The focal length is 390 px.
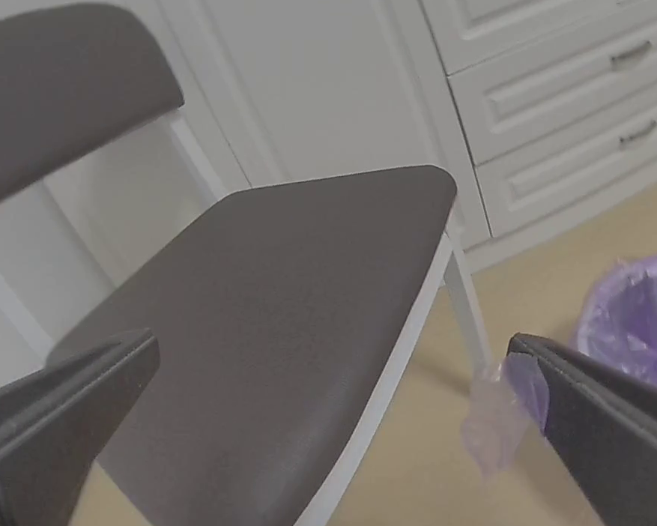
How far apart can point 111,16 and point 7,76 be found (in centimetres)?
17.8

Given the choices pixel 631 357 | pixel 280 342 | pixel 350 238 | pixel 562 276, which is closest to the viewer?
pixel 280 342

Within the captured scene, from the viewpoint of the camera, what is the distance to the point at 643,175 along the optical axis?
0.75 meters

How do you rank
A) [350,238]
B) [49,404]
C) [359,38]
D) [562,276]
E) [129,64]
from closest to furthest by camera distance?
[49,404] → [350,238] → [129,64] → [359,38] → [562,276]

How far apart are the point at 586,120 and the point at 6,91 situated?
0.96m

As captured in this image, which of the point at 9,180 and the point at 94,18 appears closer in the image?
the point at 9,180

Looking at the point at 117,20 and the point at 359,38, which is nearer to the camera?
the point at 117,20

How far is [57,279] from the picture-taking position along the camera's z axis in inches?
34.97

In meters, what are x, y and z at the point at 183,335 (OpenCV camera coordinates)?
(-0.123, 0.066, 0.330)

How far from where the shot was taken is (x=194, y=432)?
0.24 m

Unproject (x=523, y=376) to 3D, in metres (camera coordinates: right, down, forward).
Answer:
(0.045, 0.029, 0.089)

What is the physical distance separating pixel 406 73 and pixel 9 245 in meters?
0.95

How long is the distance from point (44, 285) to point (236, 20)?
0.78m

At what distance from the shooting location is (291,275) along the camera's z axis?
34.3cm

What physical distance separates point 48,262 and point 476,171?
3.363 ft

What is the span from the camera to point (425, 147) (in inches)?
26.38

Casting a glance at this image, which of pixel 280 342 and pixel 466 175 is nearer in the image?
pixel 280 342

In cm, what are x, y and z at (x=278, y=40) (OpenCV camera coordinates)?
(-8.2, -34.9, 54.6)

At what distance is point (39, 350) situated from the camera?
40.2 centimetres

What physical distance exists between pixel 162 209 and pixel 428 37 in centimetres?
57.9

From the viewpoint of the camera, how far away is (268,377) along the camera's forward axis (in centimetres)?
25.9

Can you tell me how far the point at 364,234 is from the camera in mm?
346

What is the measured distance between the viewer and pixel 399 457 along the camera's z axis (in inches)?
24.58
